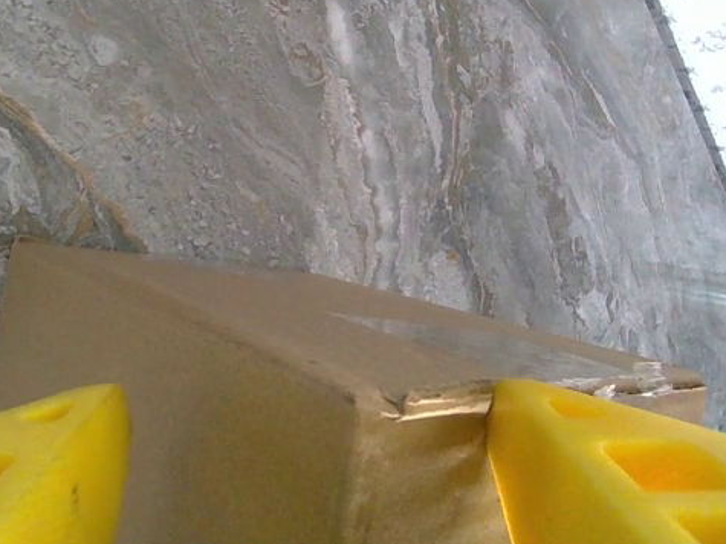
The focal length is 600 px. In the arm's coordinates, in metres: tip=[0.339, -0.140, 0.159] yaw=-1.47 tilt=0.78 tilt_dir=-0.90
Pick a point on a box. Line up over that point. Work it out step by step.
Box: pixel (228, 387)
Spot straight below the gripper: (304, 414)
Gap right in the picture ≈ -0.007 m
Gap up in the picture ≈ 0.003 m
Picture right, in the arm's axes = (cos(yaw), sin(yaw)) = (cos(-1.47), sin(-1.47)) = (0.101, -0.995)
Picture up, in the arm's axes = (-sin(yaw), cos(yaw)) = (0.995, 0.101)
Move = gap right × picture right + gap up × picture up = -0.007 × (0.101, -0.995) + 0.003 × (0.995, 0.101) = (0.002, 0.007) m
Target = tip + move = (0.339, -0.140) + (0.002, 0.007) = (0.341, -0.133) m
Length of the move = √(0.002² + 0.007²) = 0.007 m
Lined up before the move (within 0.02 m)? 0.007 < 0.02, so yes
